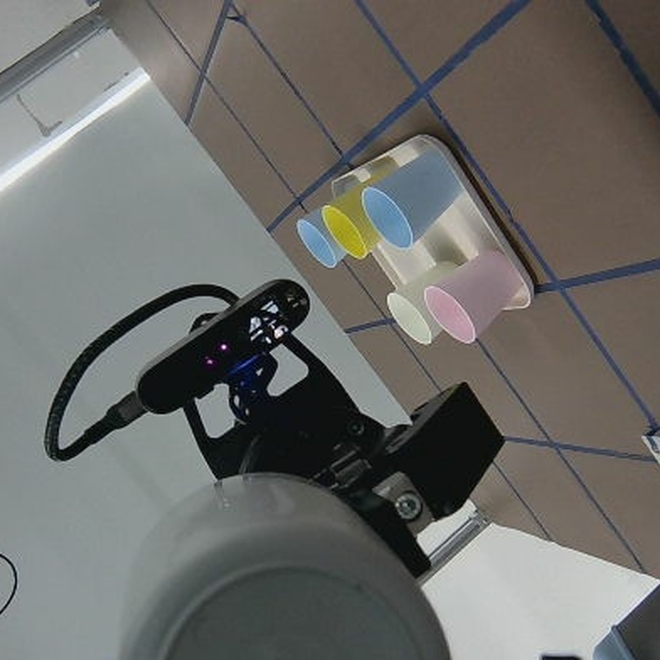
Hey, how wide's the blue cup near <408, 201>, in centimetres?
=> 6.3cm.
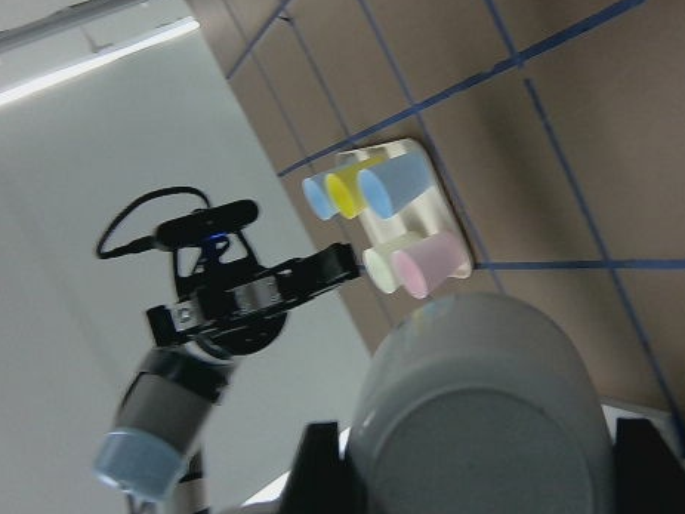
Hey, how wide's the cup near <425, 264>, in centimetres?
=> 6.2cm.
